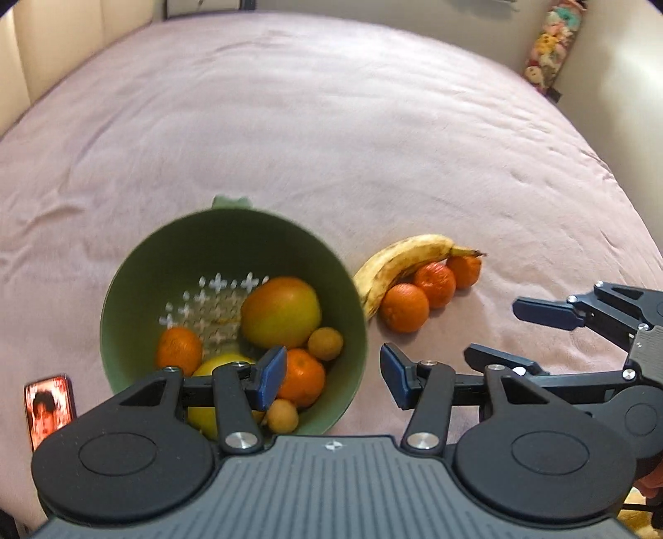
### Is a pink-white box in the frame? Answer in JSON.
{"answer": false}

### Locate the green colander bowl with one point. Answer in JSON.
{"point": [207, 249]}

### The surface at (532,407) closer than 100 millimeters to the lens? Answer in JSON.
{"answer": true}

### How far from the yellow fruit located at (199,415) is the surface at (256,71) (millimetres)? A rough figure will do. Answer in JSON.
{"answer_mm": 709}

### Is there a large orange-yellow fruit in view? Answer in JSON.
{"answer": true}

